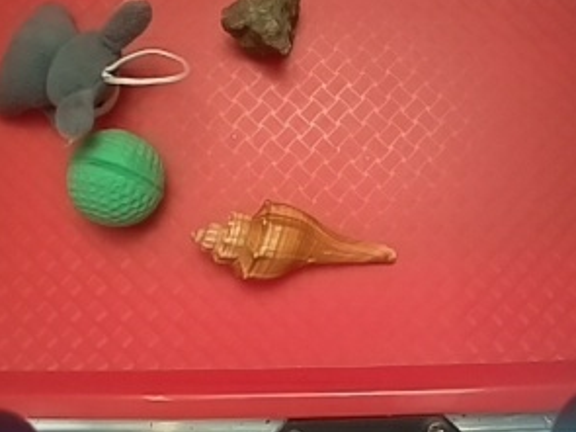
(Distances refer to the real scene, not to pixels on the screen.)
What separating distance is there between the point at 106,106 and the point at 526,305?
20.3 cm

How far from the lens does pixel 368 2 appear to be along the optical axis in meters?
0.297

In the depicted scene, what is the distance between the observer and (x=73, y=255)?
28.8cm

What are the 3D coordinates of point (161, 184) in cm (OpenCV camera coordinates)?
(-5.3, -1.3, 26.8)

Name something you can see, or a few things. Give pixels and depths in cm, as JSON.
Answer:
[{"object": "green ball", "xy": [116, 176], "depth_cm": 25.7}, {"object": "grey plush toy", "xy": [63, 63], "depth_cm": 25.6}, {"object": "tan seashell", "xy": [284, 245], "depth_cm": 26.1}, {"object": "small brown rock", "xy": [264, 12], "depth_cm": 26.6}]

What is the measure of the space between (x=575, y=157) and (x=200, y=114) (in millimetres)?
171

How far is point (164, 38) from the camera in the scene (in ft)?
0.971

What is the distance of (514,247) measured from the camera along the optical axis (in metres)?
0.286

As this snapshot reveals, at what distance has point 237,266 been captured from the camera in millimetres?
266

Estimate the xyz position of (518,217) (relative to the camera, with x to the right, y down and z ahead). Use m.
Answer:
(0.103, 0.001, 0.288)

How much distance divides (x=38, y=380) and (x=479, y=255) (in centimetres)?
20.3

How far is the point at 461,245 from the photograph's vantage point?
0.941ft

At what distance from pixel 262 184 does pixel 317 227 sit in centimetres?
3.4

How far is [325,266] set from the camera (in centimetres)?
28.6

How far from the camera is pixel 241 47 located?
29.5 centimetres
